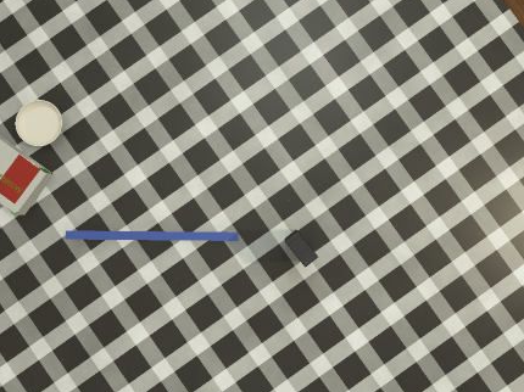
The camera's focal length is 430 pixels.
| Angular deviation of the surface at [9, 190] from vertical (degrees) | 90° |
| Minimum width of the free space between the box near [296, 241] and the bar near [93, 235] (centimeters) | 5cm |
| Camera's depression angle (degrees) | 85° |
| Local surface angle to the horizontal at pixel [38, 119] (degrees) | 0° |
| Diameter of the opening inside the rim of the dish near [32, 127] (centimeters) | 5cm |
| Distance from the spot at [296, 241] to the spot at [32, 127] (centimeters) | 34cm |
